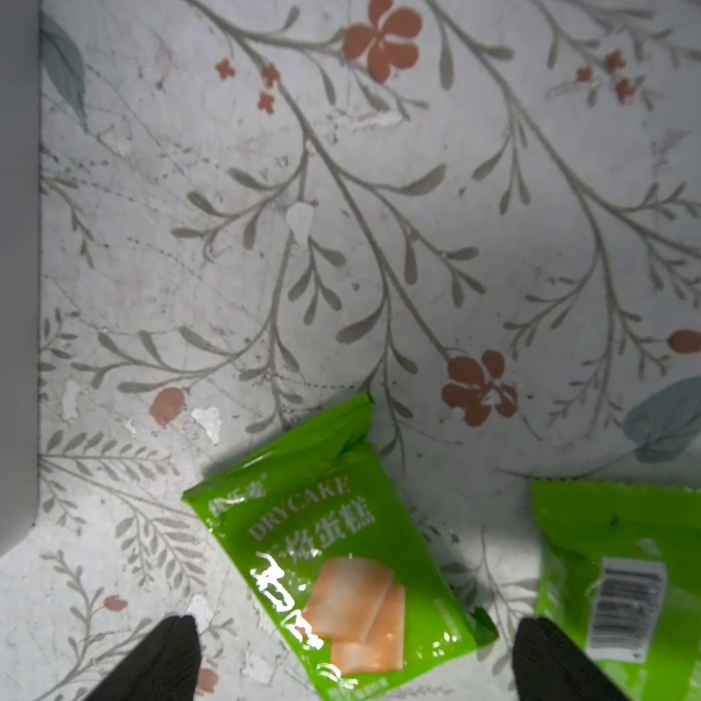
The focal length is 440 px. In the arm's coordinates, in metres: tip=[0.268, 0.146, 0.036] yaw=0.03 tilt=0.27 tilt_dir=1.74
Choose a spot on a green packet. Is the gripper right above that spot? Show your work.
Green packet: pixel (307, 520)
Where the gripper would land: (365, 592)
Offset right in the image ≈ -0.014 m
Offset up in the image ≈ 0.018 m
Image right, in the arm's axes = (cos(yaw), sin(yaw)) = (cos(0.03), sin(0.03)) = (1.000, 0.030)
Image up, in the arm's axes = (-sin(yaw), cos(yaw)) = (-0.030, 1.000)
Move = offset right × image right + offset up × image up = -0.014 × (1.000, 0.030) + 0.018 × (-0.030, 1.000) = (-0.015, 0.018) m
Goal = tip + move = (0.268, 0.146) + (-0.015, 0.018) = (0.253, 0.164) m
Distance to move = √((-0.015)² + 0.018²) = 0.023 m
Lined up (within 0.02 m)? 0.023 ≥ 0.02, so no
